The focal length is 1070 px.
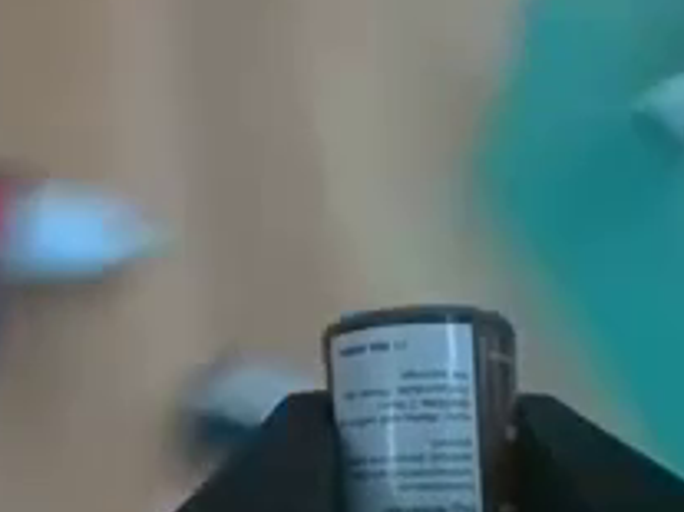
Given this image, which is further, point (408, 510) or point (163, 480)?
point (163, 480)

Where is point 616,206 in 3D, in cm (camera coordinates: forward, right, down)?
(21.8, 5.5, -1.0)

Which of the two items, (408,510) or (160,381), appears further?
(160,381)

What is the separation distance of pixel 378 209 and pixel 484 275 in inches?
1.15

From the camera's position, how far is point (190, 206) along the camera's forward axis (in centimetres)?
24.0

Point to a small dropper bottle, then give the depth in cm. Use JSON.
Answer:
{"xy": [418, 444], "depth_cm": 9.3}

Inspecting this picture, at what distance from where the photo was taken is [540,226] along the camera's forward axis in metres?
0.245

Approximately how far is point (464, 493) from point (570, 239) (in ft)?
0.498

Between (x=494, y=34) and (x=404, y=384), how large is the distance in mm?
214

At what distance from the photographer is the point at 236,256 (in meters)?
0.237

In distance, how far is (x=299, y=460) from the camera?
0.089m

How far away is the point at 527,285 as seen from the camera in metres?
0.255

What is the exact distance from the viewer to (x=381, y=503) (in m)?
0.093

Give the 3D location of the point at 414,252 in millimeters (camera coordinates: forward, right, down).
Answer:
(252, 17, -1)

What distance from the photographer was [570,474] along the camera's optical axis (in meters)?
0.085

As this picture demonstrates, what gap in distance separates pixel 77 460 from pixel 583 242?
11.4 centimetres

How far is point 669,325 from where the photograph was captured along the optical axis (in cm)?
22.1

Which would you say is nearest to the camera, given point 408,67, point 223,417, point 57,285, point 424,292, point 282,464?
point 282,464
